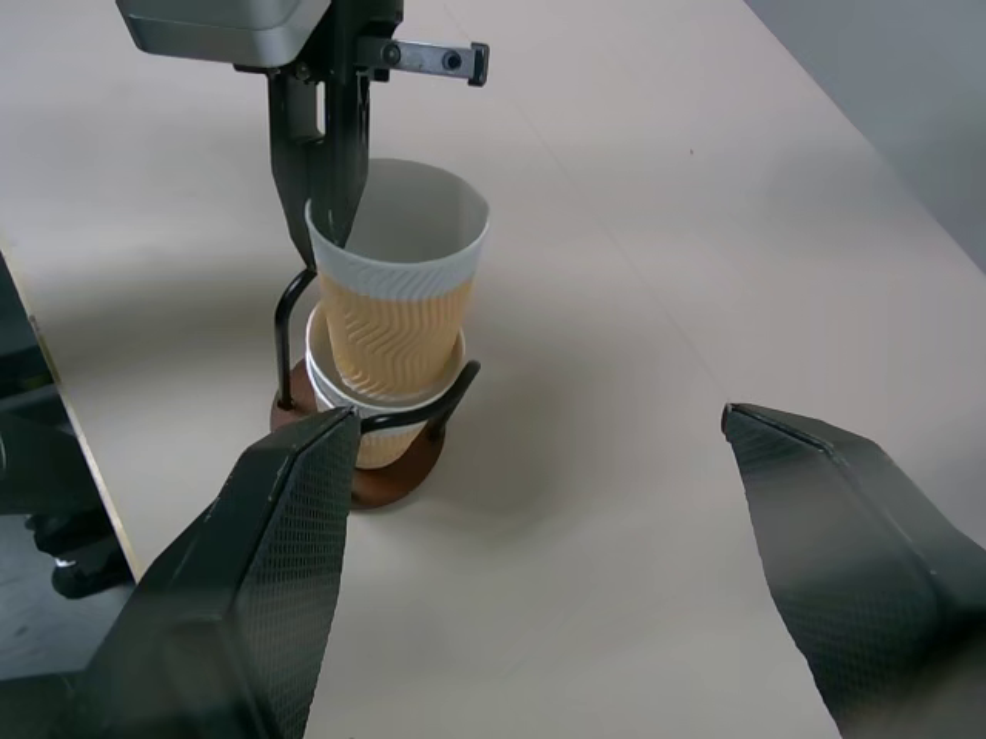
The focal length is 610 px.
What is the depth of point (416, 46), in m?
0.192
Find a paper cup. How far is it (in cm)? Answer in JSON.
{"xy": [398, 284], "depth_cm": 20.8}
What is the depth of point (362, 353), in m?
0.242
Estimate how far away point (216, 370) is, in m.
0.355
